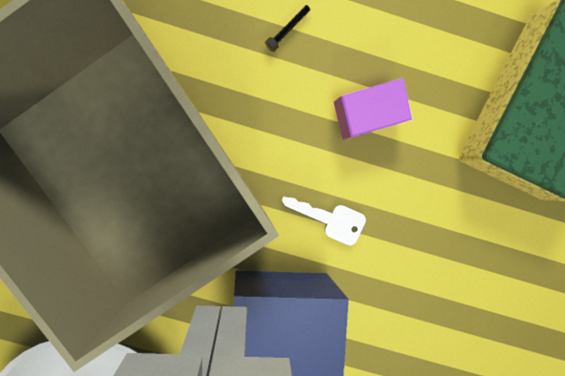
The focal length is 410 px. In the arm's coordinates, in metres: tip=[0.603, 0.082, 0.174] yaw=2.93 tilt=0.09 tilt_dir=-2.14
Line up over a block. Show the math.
Block: pixel (305, 337)
Going straight down, the gripper lands at: (229, 269)
Gap right in the image ≈ 0.038 m
Gap up in the image ≈ -0.019 m
Image right, in the arm's axes = (cos(yaw), sin(yaw)) = (cos(2.93), sin(2.93)) = (-0.978, 0.210)
Image up, in the arm's axes = (-sin(yaw), cos(yaw)) = (-0.210, -0.978)
Move = gap right × image right + gap up × image up = 0.038 × (-0.978, 0.210) + (-0.019) × (-0.210, -0.978) = (-0.033, 0.027) m
New position = tip + move = (0.603, 0.082) + (-0.033, 0.027) = (0.570, 0.109) m
Length of the move = √((-0.033)² + 0.027²) = 0.043 m
Lined up to begin with (within 0.02 m)? 0.043 ≥ 0.02, so no
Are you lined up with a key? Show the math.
Key: pixel (333, 219)
Going straight down, the gripper lands at: (229, 269)
Gap right in the image ≈ 0.058 m
Gap up in the image ≈ 0.031 m
Image right, in the arm's axes = (cos(yaw), sin(yaw)) = (cos(2.93), sin(2.93)) = (-0.978, 0.210)
Image up, in the arm's axes = (-sin(yaw), cos(yaw)) = (-0.210, -0.978)
Move = gap right × image right + gap up × image up = 0.058 × (-0.978, 0.210) + 0.031 × (-0.210, -0.978) = (-0.063, -0.018) m
New position = tip + move = (0.603, 0.082) + (-0.063, -0.018) = (0.540, 0.064) m
Length of the move = √((-0.063)² + (-0.018)²) = 0.066 m
Lined up (within 0.02 m)? 0.066 ≥ 0.02, so no
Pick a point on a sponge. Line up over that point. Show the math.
Sponge: pixel (562, 99)
Going straight down, the gripper lands at: (229, 269)
Gap right in the image ≈ 0.160 m
Gap up in the image ≈ 0.096 m
Image right, in the arm's axes = (cos(yaw), sin(yaw)) = (cos(2.93), sin(2.93)) = (-0.978, 0.210)
Image up, in the arm's axes = (-sin(yaw), cos(yaw)) = (-0.210, -0.978)
Move = gap right × image right + gap up × image up = 0.160 × (-0.978, 0.210) + 0.096 × (-0.210, -0.978) = (-0.177, -0.060) m
New position = tip + move = (0.603, 0.082) + (-0.177, -0.060) = (0.426, 0.022) m
Length of the move = √((-0.177)² + (-0.060)²) = 0.187 m
Lined up to begin with (within 0.02 m)? 0.187 ≥ 0.02, so no
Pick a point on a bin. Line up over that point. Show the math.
Bin: pixel (75, 168)
Going straight down, the gripper lands at: (229, 269)
Gap right in the image ≈ -0.085 m
Gap up in the image ≈ 0.055 m
Image right, in the arm's axes = (cos(yaw), sin(yaw)) = (cos(2.93), sin(2.93)) = (-0.978, 0.210)
Image up, in the arm's axes = (-sin(yaw), cos(yaw)) = (-0.210, -0.978)
Move = gap right × image right + gap up × image up = -0.085 × (-0.978, 0.210) + 0.055 × (-0.210, -0.978) = (0.072, -0.072) m
New position = tip + move = (0.603, 0.082) + (0.072, -0.072) = (0.675, 0.010) m
Length of the move = √(0.072² + (-0.072)²) = 0.102 m
Lined up to begin with (within 0.02 m)? 0.102 ≥ 0.02, so no
